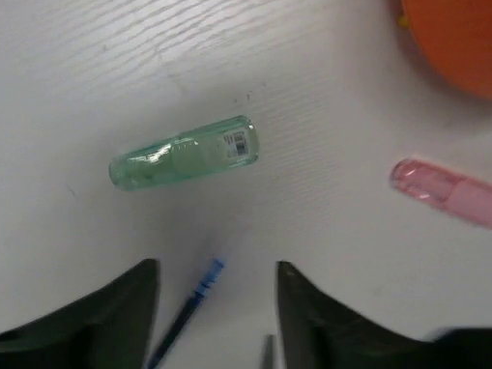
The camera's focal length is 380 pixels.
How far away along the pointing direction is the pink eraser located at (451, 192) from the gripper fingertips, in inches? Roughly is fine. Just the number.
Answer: 3
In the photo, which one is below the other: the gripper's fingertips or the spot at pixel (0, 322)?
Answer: The spot at pixel (0, 322).
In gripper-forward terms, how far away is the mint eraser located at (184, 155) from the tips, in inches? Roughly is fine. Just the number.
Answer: 3
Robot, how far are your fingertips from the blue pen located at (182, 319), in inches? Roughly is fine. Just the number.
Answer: 5
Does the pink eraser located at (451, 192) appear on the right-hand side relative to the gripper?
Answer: Yes.
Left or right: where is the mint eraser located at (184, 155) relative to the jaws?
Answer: left
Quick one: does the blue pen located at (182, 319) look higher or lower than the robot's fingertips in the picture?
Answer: Lower.
